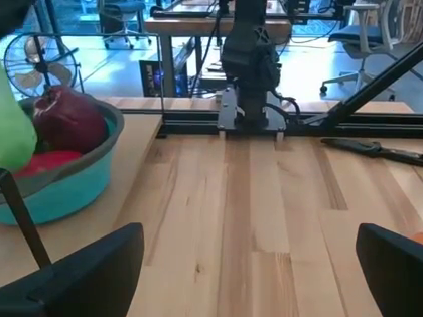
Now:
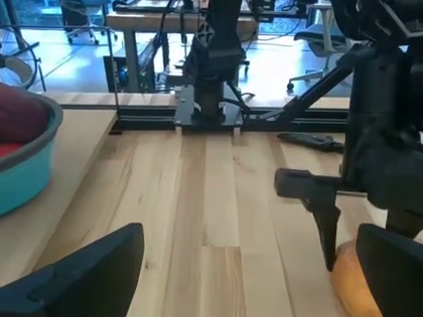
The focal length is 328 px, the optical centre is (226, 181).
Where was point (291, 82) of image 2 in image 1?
[324, 84]
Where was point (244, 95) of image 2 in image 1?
[285, 99]
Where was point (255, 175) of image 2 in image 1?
[301, 180]
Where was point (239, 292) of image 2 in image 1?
[291, 299]
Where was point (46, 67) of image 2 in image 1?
[85, 72]
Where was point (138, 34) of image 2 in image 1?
[174, 39]
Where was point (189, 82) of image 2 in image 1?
[232, 86]
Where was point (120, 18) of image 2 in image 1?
[157, 24]
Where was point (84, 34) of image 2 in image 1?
[119, 40]
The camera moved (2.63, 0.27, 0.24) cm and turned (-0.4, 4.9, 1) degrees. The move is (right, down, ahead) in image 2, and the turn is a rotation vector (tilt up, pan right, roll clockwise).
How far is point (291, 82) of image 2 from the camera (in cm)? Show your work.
Match in image 1: (324, 84)
Lens distortion: small
With the camera's turn undone = (324, 84) rotated by (0.4, -4.9, -1) degrees = (293, 82)
Disparity in x = 293 - 291 = 2 px, too small to triangulate
Estimated depth ≈ 308.3 cm
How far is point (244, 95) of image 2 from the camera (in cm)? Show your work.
Match in image 1: (285, 99)
Lens distortion: small
With the camera's turn undone = (285, 99) rotated by (0.4, -4.9, -1) degrees = (255, 97)
Disparity in x = 255 - 244 = 11 px
Pixels from centre = 255 - 226 = 29 px
Depth = (focal length * move right - pixels from centre * move ahead) / disparity = (328 * 2.63 - 29 * 0.24) / 11 = (862.64 - 6.96) / 11 = 855.68 / 11 = 77.8 cm
